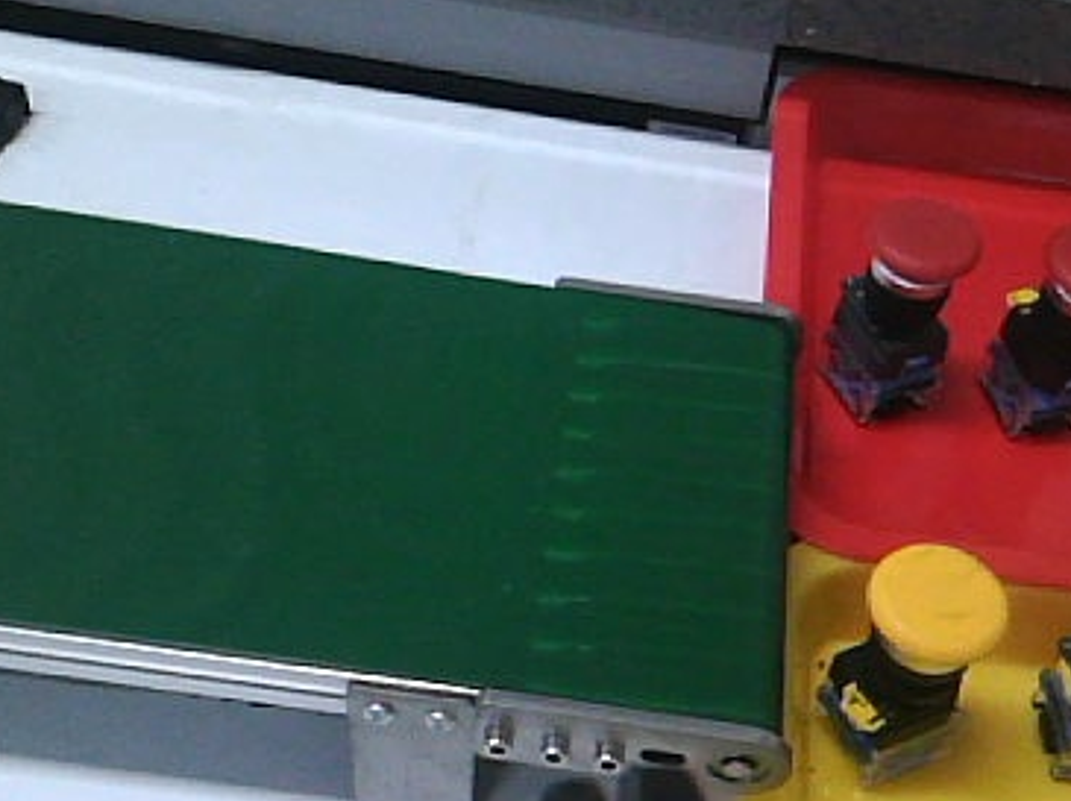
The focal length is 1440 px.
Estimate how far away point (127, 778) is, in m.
0.41
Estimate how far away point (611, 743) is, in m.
0.37
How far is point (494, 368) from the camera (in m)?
0.43
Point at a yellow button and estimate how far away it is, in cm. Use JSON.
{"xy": [934, 600], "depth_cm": 38.6}
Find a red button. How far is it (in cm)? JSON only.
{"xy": [928, 242], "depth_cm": 47.4}
